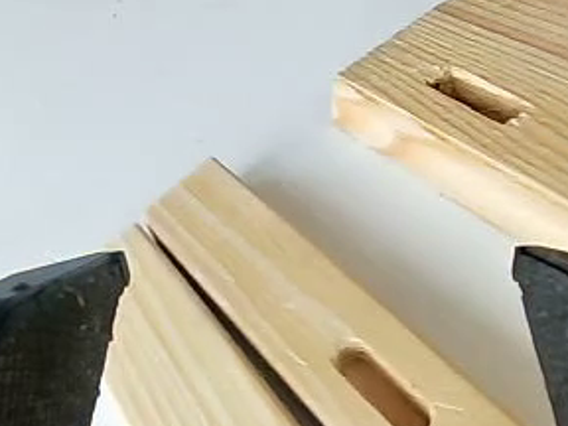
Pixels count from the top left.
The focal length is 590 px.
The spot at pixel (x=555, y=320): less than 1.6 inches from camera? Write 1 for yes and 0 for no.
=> 0
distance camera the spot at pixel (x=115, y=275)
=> About 3.7 inches.
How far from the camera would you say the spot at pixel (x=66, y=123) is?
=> About 10.6 inches.
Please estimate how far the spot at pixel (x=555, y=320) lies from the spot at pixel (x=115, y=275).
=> About 2.6 inches.
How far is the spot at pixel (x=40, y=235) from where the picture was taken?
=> About 8.9 inches.
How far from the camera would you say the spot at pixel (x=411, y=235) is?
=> About 7.7 inches.
